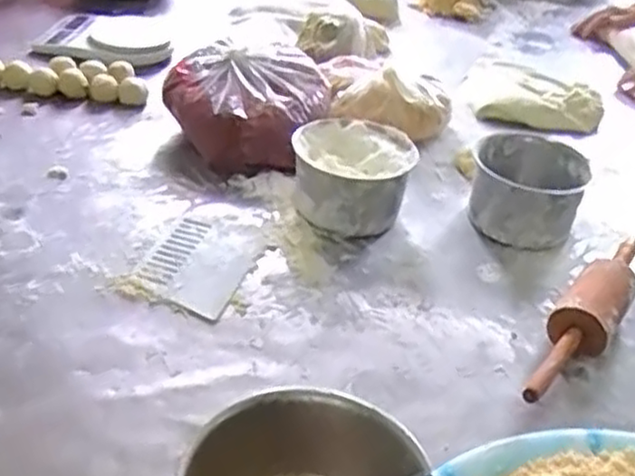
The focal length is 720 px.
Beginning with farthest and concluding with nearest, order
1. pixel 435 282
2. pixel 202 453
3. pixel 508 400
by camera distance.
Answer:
pixel 435 282 → pixel 508 400 → pixel 202 453

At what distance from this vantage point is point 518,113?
1.146 metres

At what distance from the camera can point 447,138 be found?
110.3 cm

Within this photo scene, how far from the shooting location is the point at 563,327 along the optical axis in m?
0.722

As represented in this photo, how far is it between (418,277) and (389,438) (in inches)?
11.45

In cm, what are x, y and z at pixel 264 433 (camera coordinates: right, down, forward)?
(-4.1, 15.3, 56.9)

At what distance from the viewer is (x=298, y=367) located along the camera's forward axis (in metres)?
0.699

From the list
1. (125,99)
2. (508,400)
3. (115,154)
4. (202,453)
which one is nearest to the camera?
(202,453)

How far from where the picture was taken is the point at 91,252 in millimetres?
806

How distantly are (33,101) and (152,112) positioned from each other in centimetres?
17.3

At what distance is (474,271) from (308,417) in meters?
0.356

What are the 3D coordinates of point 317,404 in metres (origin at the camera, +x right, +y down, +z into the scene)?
(0.000, 0.131, 0.566)

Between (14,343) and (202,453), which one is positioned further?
(14,343)

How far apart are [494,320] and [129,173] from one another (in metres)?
0.497

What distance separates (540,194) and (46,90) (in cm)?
71.4

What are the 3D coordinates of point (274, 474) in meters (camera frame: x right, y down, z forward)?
(-0.034, 0.188, 0.576)

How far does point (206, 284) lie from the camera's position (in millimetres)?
771

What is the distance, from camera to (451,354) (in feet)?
2.371

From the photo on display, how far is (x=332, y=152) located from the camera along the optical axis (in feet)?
2.927

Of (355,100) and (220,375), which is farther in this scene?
(355,100)

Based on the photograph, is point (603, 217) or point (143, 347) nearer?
point (143, 347)

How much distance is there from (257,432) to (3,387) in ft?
0.829

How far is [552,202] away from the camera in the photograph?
0.846 meters
